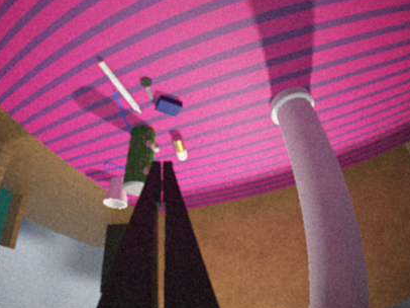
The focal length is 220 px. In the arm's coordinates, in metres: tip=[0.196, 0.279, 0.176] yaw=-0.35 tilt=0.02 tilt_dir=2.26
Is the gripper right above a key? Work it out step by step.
Key: at (146, 85)
Where the gripper would land: (170, 20)
Error right in the image ~ -0.044 m
Error up in the image ~ -0.113 m
Image right, in the arm's axes = (cos(yaw), sin(yaw)) = (cos(-0.35), sin(-0.35)) = (0.939, -0.343)
Image up, in the arm's axes = (-sin(yaw), cos(yaw)) = (0.343, 0.939)
Move = error right * image right + error up * image up = -0.044 * (0.939, -0.343) + (-0.113) * (0.343, 0.939) = (-0.080, -0.091) m
Target = tip + move = (0.196, 0.279) + (-0.080, -0.091) = (0.116, 0.188) m
Distance to move = sqrt((-0.080)**2 + (-0.091)**2) = 0.121 m
Lined up (within 0.02 m)? 0.121 >= 0.02, so no
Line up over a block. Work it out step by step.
Block: at (169, 106)
Where the gripper would land: (170, 20)
Error right in the image ~ -0.007 m
Error up in the image ~ -0.150 m
Image right, in the arm's axes = (cos(yaw), sin(yaw)) = (cos(-0.35), sin(-0.35)) = (0.939, -0.343)
Image up, in the arm's axes = (-sin(yaw), cos(yaw)) = (0.343, 0.939)
Move = error right * image right + error up * image up = -0.007 * (0.939, -0.343) + (-0.150) * (0.343, 0.939) = (-0.058, -0.138) m
Target = tip + move = (0.196, 0.279) + (-0.058, -0.138) = (0.138, 0.141) m
Distance to move = sqrt((-0.058)**2 + (-0.138)**2) = 0.150 m
Lined up before the move (within 0.02 m)? 0.150 >= 0.02, so no
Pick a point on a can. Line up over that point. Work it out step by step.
Can: at (139, 158)
Where the gripper would land: (170, 20)
Error right in the image ~ -0.062 m
Error up in the image ~ -0.211 m
Image right, in the arm's axes = (cos(yaw), sin(yaw)) = (cos(-0.35), sin(-0.35)) = (0.939, -0.343)
Image up, in the arm's axes = (-sin(yaw), cos(yaw)) = (0.343, 0.939)
Move = error right * image right + error up * image up = -0.062 * (0.939, -0.343) + (-0.211) * (0.343, 0.939) = (-0.131, -0.177) m
Target = tip + move = (0.196, 0.279) + (-0.131, -0.177) = (0.065, 0.102) m
Distance to move = sqrt((-0.131)**2 + (-0.177)**2) = 0.220 m
Lined up before the move (within 0.02 m)? 0.220 >= 0.02, so no
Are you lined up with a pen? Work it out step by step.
Pen: at (119, 85)
Where the gripper would land: (170, 20)
Error right in the image ~ -0.089 m
Error up in the image ~ -0.106 m
Image right, in the arm's axes = (cos(yaw), sin(yaw)) = (cos(-0.35), sin(-0.35)) = (0.939, -0.343)
Image up, in the arm's axes = (-sin(yaw), cos(yaw)) = (0.343, 0.939)
Move = error right * image right + error up * image up = -0.089 * (0.939, -0.343) + (-0.106) * (0.343, 0.939) = (-0.120, -0.069) m
Target = tip + move = (0.196, 0.279) + (-0.120, -0.069) = (0.076, 0.210) m
Distance to move = sqrt((-0.120)**2 + (-0.069)**2) = 0.138 m
Lined up (within 0.02 m)? 0.138 >= 0.02, so no
